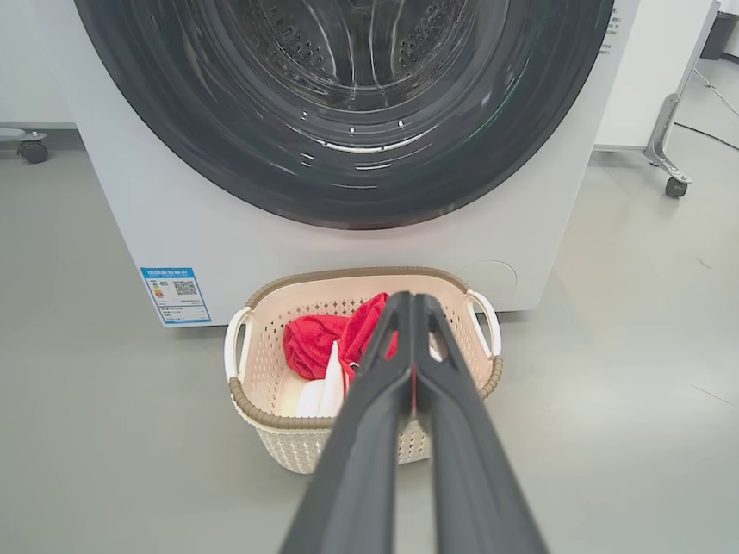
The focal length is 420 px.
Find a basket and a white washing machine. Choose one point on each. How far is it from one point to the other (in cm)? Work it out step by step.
Basket: at (326, 292), depth ≈ 55.3 cm
White washing machine: at (338, 87), depth ≈ 45.7 cm
Gap across the image ≈ 23.3 cm
Depth gap = 55.3 − 45.7 = 9.6 cm
Total distance = √(gap across the image² + depth gap²) = √(23.3² + 9.6²) = 25.2 cm
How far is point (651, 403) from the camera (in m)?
0.60
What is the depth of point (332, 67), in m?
0.45
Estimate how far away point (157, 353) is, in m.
0.59
